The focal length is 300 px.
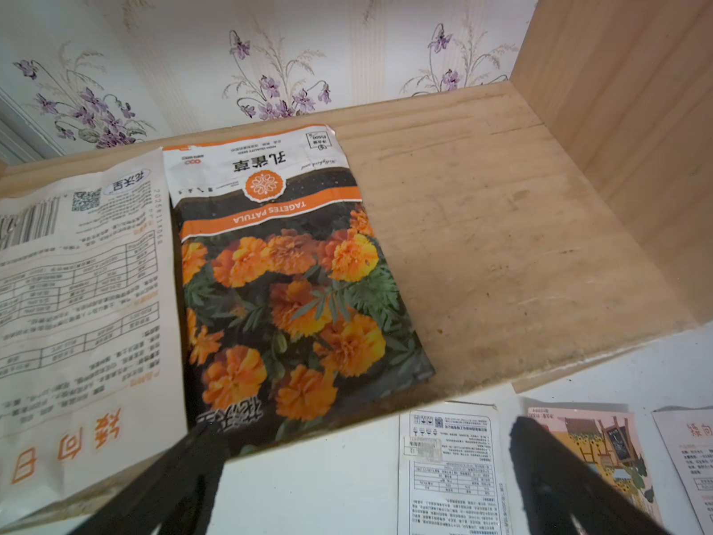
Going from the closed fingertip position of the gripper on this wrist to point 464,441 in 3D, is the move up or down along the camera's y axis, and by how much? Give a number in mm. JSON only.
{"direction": "down", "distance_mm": 119}

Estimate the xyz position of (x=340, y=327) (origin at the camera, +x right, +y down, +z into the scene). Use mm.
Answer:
(-7, 26, 141)

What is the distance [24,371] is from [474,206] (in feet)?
0.772

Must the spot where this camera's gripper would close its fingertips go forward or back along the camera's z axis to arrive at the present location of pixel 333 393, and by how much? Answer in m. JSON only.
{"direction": "forward", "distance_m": 0.033}

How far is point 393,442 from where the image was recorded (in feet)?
1.022

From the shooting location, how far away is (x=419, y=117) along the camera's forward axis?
215 mm

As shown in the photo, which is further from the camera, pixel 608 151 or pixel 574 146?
pixel 574 146

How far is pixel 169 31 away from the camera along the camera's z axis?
28.7 centimetres

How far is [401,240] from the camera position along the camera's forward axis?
0.549 feet

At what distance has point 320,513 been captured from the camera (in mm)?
288

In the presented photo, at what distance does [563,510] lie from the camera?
74mm

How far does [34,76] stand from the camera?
1.051 feet

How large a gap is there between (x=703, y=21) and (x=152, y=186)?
10.91 inches

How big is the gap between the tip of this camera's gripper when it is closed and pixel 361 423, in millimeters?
37

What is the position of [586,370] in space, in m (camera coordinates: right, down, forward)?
(0.262, 0.110, 0.332)

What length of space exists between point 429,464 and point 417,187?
0.260 m

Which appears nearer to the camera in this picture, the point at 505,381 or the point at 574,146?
the point at 505,381

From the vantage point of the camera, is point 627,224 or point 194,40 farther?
point 194,40

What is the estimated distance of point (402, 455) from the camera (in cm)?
30.5

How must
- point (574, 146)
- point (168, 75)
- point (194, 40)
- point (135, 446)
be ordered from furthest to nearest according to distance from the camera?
point (168, 75), point (194, 40), point (574, 146), point (135, 446)

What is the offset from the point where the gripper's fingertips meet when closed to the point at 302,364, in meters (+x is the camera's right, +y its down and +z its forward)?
(-0.028, -0.009, 0.039)

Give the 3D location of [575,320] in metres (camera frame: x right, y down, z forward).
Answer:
(0.107, 0.024, 0.142)

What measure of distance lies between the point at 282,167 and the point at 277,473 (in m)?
0.278

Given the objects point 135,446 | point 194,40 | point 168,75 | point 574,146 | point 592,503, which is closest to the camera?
point 592,503

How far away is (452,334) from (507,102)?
0.179 metres

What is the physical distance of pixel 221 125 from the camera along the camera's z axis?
38.0 centimetres

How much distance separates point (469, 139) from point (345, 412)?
179 mm
